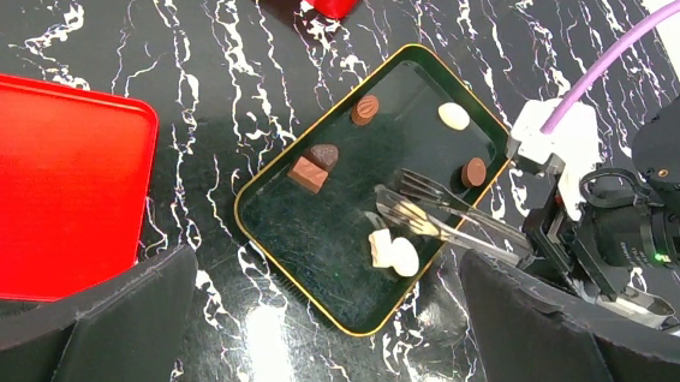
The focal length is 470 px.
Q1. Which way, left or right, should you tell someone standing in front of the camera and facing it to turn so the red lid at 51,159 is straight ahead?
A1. right

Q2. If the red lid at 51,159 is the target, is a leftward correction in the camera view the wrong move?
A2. no

